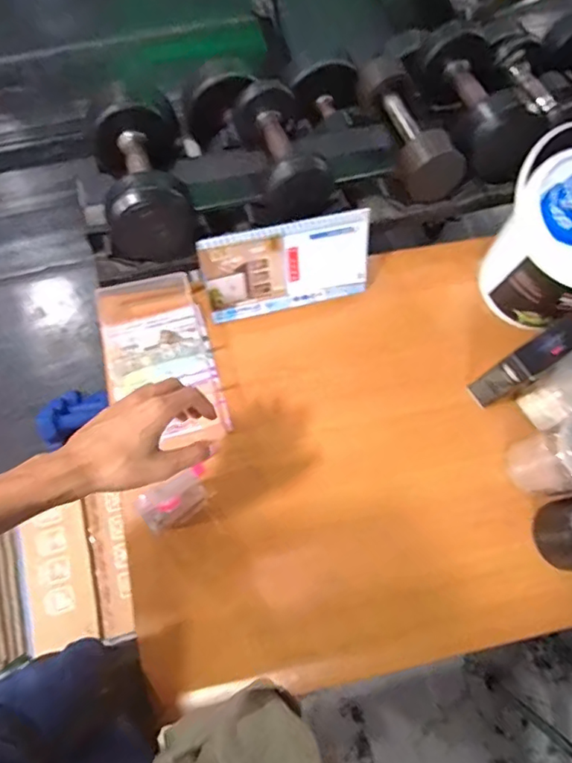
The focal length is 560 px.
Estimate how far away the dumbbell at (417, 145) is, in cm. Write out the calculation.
Edge pixels: (372, 59), (446, 198)
Actual size ≈ 25.8 cm
Apparent size = √((446 − 372)² + (198 − 59)²) = 157 px
Depth = focal length × actual size ÷ apparent size = 560 × 25.8 ÷ 157 = 92.0 cm
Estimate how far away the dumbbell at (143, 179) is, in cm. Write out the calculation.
Edge pixels: (126, 101), (160, 263)
Actual size ≈ 24.4 cm
Apparent size = √((160 − 126)² + (263 − 101)²) = 166 px
Depth = focal length × actual size ÷ apparent size = 560 × 24.4 ÷ 166 = 82.3 cm
